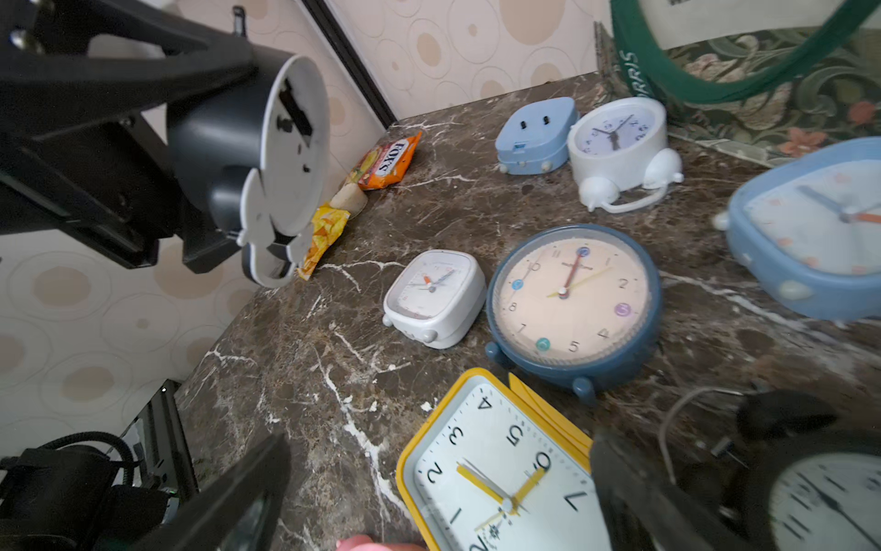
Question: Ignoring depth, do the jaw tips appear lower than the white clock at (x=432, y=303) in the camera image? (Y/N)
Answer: Y

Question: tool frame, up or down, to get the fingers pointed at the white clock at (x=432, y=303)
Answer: down

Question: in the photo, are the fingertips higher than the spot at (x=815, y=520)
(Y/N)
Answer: Y

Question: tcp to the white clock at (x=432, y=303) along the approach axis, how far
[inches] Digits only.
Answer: 7.6

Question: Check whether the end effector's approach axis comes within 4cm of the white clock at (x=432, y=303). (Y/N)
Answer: N

